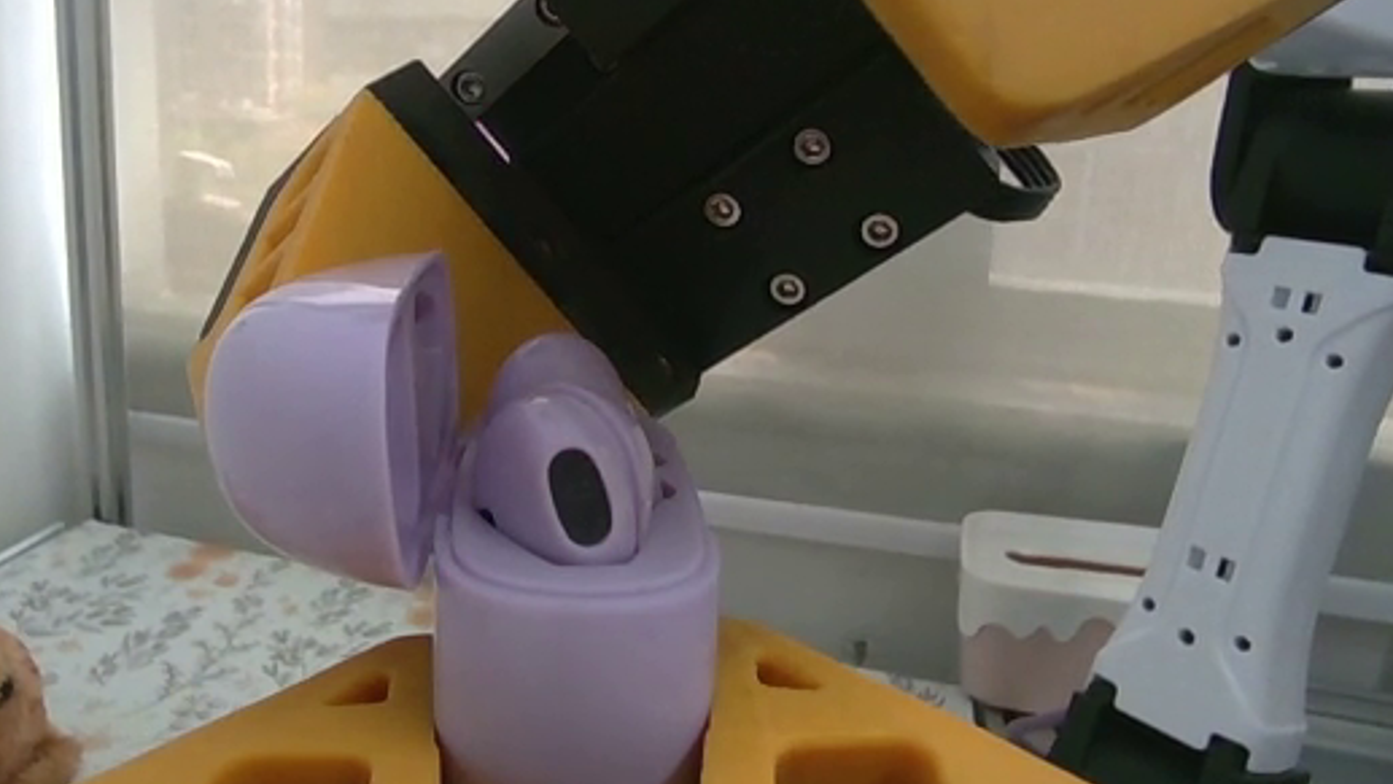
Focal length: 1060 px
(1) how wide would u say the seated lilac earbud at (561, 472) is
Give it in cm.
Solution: 1.3 centimetres.
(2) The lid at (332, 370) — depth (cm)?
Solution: 7.2 centimetres.
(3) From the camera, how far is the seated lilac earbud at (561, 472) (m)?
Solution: 0.070 metres.
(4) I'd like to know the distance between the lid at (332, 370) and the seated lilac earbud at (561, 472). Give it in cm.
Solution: 1.7 centimetres.
